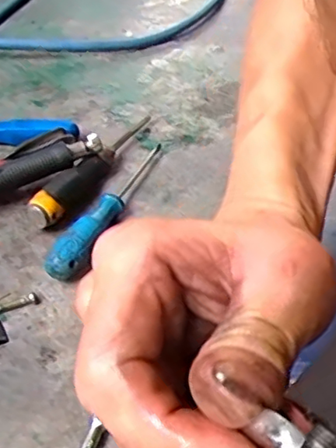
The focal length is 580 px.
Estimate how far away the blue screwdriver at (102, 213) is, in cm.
51.4
